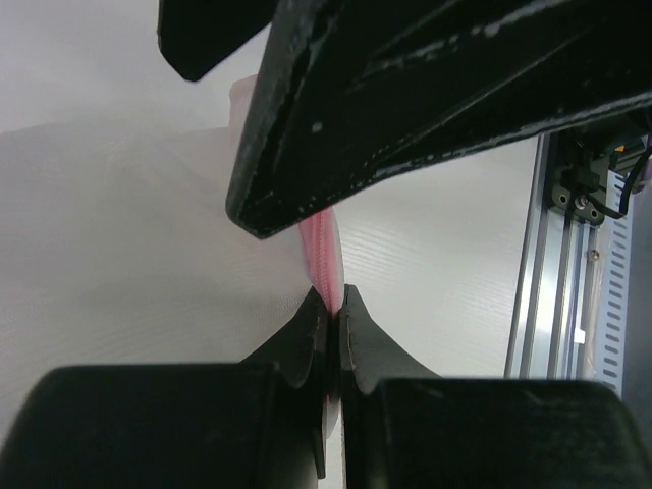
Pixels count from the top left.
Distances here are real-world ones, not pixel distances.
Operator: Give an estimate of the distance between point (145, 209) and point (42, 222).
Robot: 58 mm
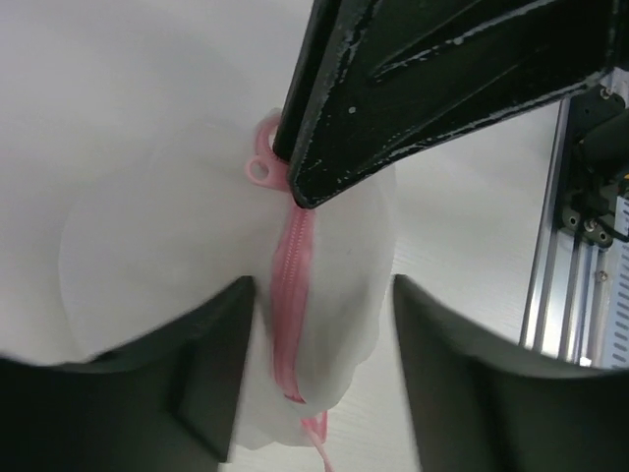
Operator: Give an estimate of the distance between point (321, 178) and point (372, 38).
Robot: 36 mm
